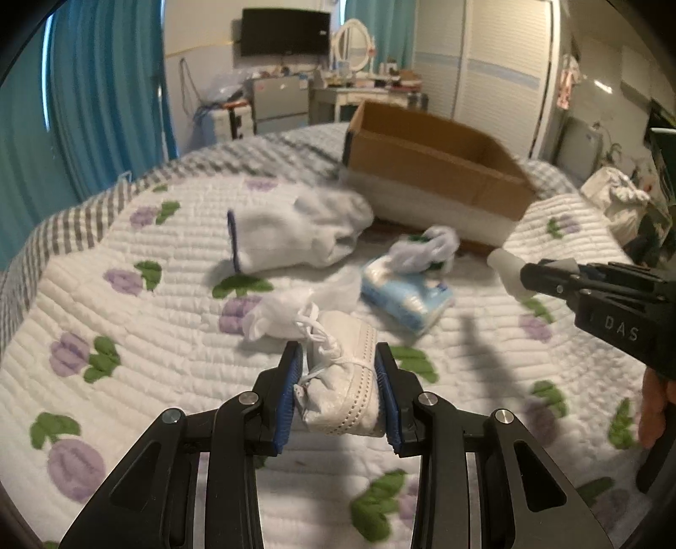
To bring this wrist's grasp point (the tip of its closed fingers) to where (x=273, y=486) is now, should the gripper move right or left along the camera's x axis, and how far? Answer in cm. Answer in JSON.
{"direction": "left", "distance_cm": 3.4}

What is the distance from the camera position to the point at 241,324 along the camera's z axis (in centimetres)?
18.9

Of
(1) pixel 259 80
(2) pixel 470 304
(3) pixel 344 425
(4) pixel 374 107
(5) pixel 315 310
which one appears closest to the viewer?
(3) pixel 344 425

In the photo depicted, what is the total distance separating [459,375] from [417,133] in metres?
0.350

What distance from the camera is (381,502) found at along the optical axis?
103mm

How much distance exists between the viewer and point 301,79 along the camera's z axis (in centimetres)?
135.5

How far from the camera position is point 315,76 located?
1.594 meters

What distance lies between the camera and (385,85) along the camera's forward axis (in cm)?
167.5

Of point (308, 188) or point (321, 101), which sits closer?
point (308, 188)

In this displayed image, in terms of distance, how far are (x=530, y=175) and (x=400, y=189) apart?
12.62 inches

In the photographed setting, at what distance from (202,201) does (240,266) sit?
0.141 metres

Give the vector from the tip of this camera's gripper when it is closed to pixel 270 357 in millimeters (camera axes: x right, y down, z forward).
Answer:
(-45, 16, 41)

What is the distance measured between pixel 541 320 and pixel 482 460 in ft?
0.771

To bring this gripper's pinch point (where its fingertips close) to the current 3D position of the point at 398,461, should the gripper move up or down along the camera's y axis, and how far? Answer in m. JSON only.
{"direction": "down", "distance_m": 0.067}

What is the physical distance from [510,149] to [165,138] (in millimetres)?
2682

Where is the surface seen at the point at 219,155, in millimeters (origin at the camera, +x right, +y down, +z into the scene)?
(-197, -218, 370)

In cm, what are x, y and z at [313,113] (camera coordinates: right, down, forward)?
(-17.7, -135.3, 173.8)

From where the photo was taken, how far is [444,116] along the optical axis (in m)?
1.958

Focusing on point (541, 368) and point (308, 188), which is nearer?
point (541, 368)

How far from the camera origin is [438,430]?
2.41 inches

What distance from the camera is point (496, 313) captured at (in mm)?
221

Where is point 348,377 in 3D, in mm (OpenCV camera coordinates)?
(4, 31, 85)

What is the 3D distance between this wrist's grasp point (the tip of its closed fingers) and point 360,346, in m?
0.034

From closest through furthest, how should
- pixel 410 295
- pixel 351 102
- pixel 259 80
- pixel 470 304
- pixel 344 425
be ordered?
1. pixel 344 425
2. pixel 410 295
3. pixel 470 304
4. pixel 259 80
5. pixel 351 102

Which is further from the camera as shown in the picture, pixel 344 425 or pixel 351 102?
pixel 351 102

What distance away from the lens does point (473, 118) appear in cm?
171.0

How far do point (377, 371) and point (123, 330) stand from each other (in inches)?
7.62
